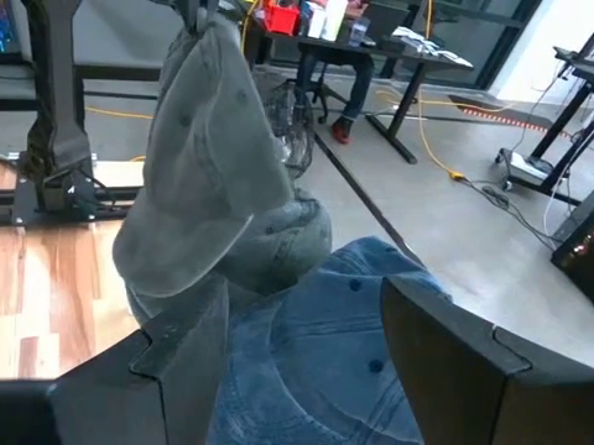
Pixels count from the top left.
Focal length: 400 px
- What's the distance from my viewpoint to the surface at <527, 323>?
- 211.3 cm
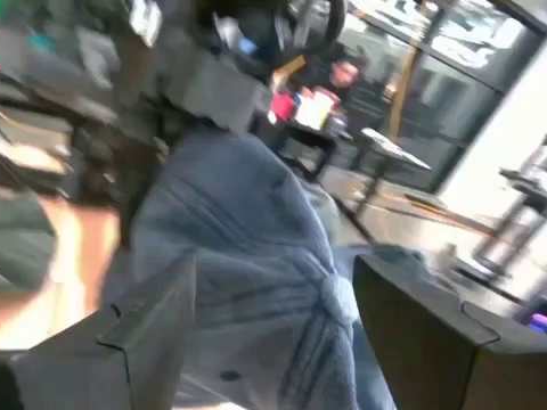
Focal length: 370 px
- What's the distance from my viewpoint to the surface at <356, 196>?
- 399.9 cm
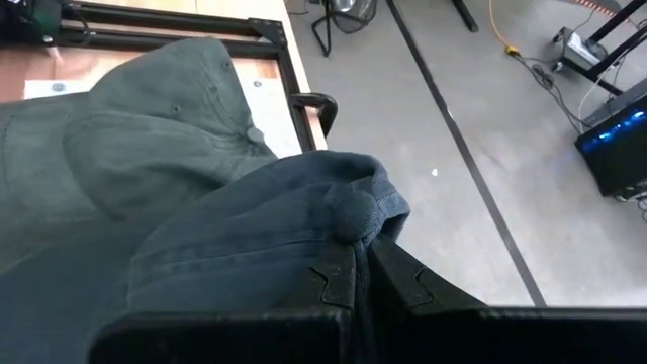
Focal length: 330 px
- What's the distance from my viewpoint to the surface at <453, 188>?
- 171.5 cm
